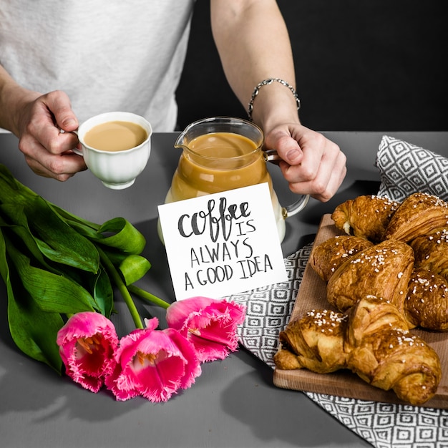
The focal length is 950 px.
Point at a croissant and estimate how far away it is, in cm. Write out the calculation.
Position in the image: (363, 348)
Edge pixels: (284, 330), (440, 368)
Apparent size = √((440 - 284)² + (368 - 330)²) = 161 px
True size ≈ 14.7 cm
Depth = focal length · true size / apparent size = 950 · 14.7 / 161 = 86.7 cm
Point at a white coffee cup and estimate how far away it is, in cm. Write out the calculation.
Position in the image: (115, 160)
Edge pixels: (104, 113), (125, 187)
Apparent size = √((125 - 104)² + (187 - 113)²) = 77 px
True size ≈ 7.6 cm
Depth = focal length · true size / apparent size = 950 · 7.6 / 77 = 93.8 cm
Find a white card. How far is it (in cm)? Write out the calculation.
Position in the image: (222, 243)
Edge pixels: (167, 252), (277, 235)
Apparent size = √((277 - 167)² + (252 - 235)²) = 111 px
True size ≈ 11.7 cm
Depth = focal length · true size / apparent size = 950 · 11.7 / 111 = 100.1 cm
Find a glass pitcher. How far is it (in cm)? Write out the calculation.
Position in the image: (225, 164)
Edge pixels: (177, 141), (307, 201)
Apparent size = √((307 - 177)² + (201 - 141)²) = 143 px
True size ≈ 15.2 cm
Depth = focal length · true size / apparent size = 950 · 15.2 / 143 = 101.0 cm
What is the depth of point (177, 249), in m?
0.98
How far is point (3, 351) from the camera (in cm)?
93.9
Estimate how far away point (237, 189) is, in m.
0.99
